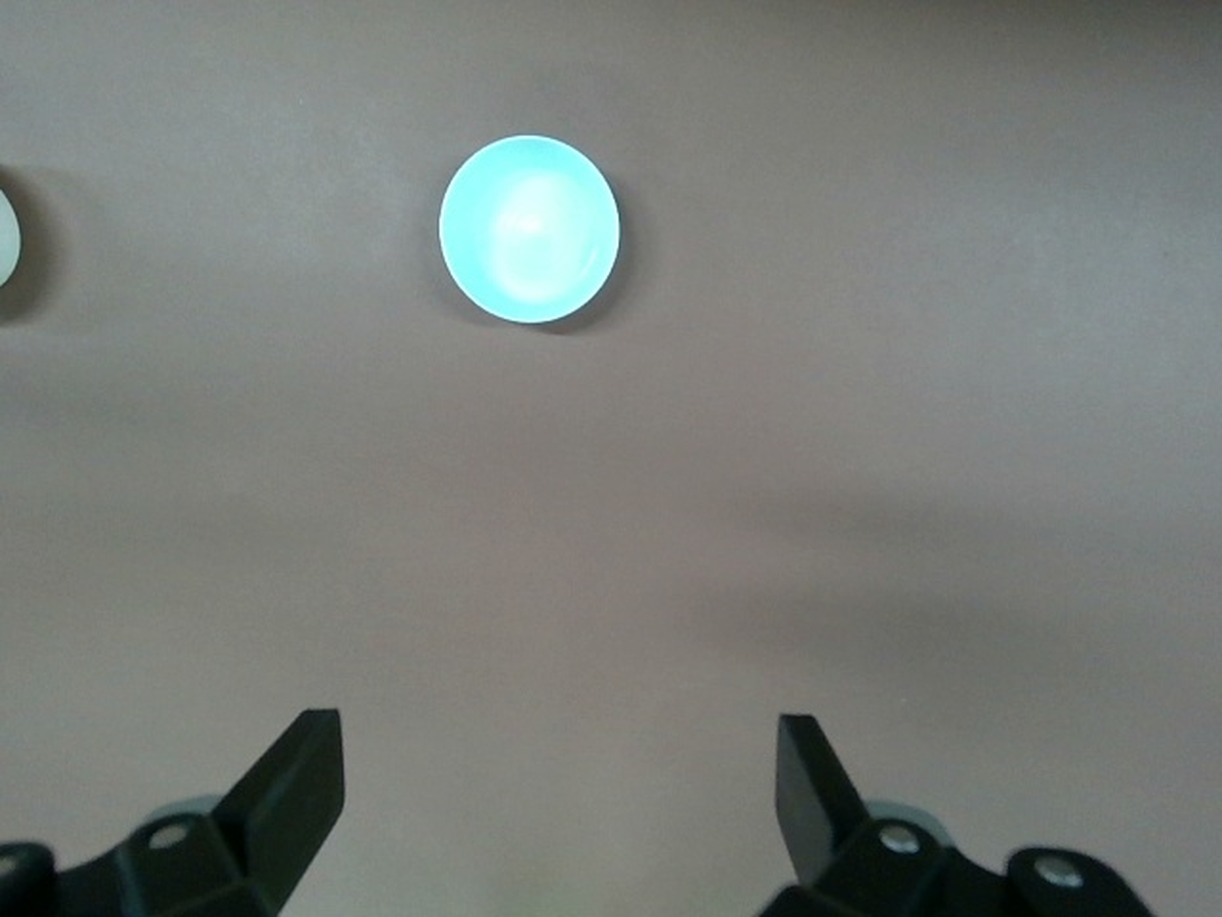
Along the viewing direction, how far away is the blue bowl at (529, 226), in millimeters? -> Estimated at 526mm.
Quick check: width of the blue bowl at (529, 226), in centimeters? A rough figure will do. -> Something like 12cm.
